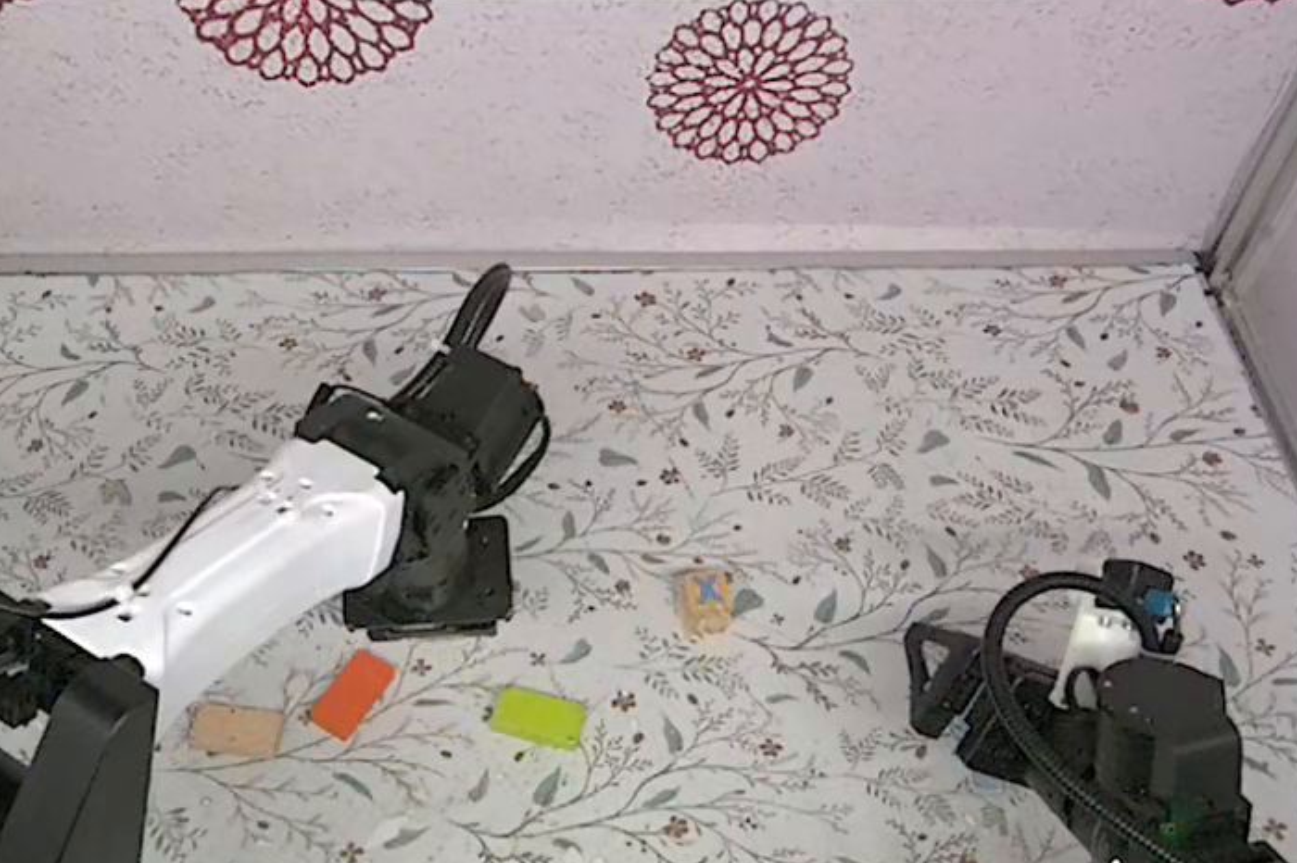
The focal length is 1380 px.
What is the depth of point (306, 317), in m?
1.20
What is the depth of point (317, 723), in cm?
95.4
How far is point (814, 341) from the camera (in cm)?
118.7
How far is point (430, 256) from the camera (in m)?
1.27
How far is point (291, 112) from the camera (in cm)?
116.2
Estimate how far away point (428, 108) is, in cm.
116.2
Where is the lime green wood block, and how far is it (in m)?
(534, 715), 0.961 m
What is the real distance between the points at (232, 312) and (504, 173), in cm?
27.0
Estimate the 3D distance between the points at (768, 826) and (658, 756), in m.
0.09
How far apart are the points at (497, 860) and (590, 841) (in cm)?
6.2
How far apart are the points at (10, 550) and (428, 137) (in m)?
0.48
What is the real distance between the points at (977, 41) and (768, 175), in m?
0.21
